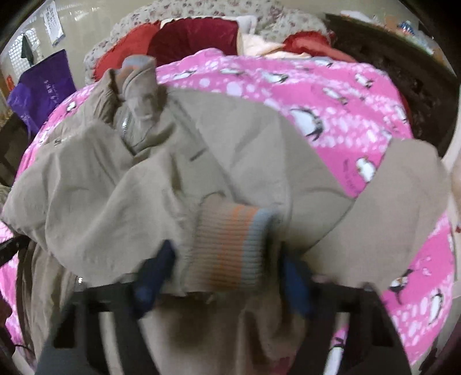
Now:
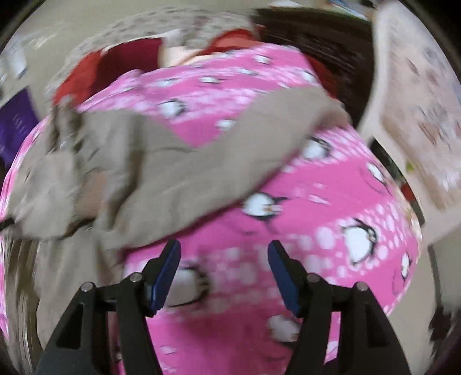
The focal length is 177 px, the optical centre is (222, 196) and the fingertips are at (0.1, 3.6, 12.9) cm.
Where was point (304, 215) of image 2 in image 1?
[418, 286]
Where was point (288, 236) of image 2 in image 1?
[407, 306]
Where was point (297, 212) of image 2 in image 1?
[414, 284]
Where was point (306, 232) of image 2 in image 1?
[416, 302]
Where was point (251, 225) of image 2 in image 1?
[388, 296]
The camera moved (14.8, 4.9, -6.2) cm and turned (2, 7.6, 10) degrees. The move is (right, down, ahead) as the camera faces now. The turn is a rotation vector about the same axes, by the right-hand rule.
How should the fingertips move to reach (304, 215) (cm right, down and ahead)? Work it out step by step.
Match in image 1: (418, 286)
Lens distortion: too large to triangulate
Depth ≈ 17.2 cm
Right of the camera ≈ 8.7 cm
Down from the camera ≈ 2.0 cm
Offset = (right, down, depth) - fingertips = (8.7, 2.0, 17.2) - (0.1, 3.6, 12.9) = (8.6, -1.6, 4.3) cm
Between the fingers? no
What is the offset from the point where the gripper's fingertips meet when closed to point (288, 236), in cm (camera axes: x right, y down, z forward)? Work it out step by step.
Match in image 1: (407, 306)
Lens distortion: too large to triangulate
Depth ≈ 16.5 cm
Right of the camera ≈ 6.5 cm
Down from the camera ≈ 3.9 cm
Offset = (right, down, depth) - fingertips = (6.5, 3.9, 16.5) - (0.1, 3.6, 12.9) = (6.4, 0.3, 3.6) cm
Between the fingers? no
